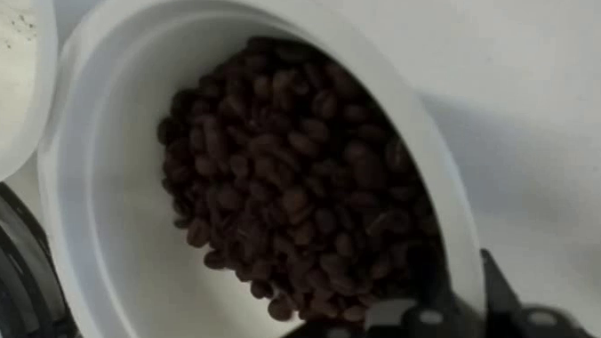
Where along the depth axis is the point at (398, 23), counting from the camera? 19.7 cm.
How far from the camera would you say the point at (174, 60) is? 19.9 cm.
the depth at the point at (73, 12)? 20.4 cm.
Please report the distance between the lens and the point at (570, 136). 18.5 cm.
